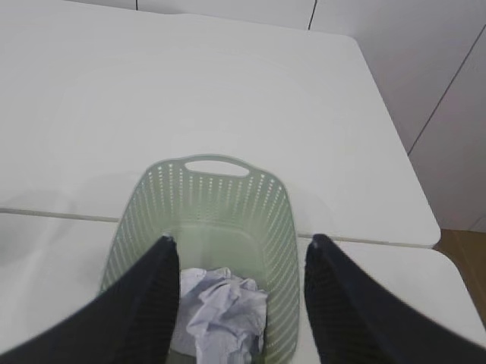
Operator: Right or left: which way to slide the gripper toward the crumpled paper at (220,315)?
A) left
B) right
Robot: A) left
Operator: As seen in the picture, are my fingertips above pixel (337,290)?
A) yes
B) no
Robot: A) yes
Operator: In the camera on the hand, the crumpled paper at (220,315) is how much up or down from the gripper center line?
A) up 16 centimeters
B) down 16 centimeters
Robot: B) down 16 centimeters
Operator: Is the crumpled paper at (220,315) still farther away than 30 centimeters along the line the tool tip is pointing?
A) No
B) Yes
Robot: A) No
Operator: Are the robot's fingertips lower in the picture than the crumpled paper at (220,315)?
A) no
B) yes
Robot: A) no
